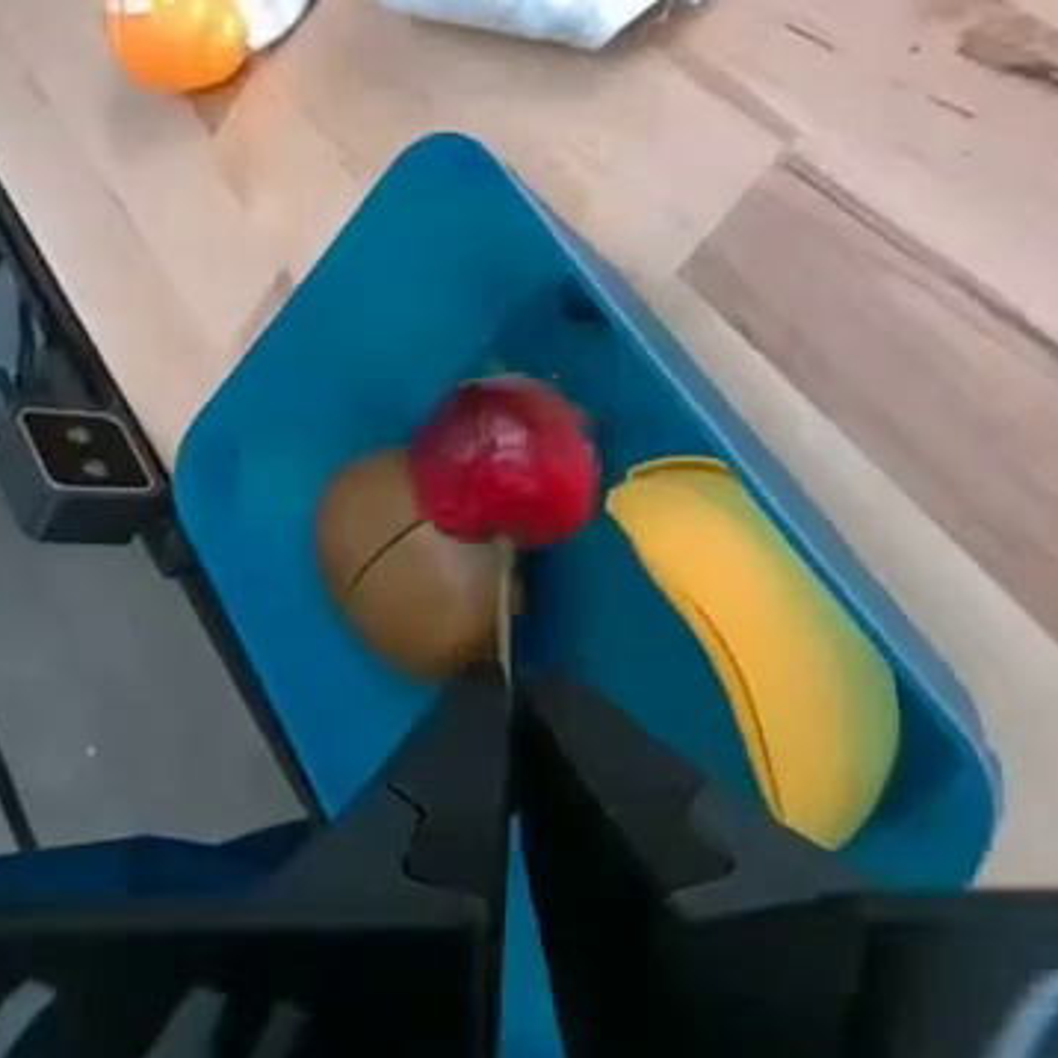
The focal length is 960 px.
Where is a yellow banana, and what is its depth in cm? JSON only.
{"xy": [802, 669], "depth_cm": 19.7}
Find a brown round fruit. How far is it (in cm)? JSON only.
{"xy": [415, 577], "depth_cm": 24.5}
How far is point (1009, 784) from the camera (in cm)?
20.2
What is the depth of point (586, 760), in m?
0.078
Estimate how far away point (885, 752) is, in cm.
19.3
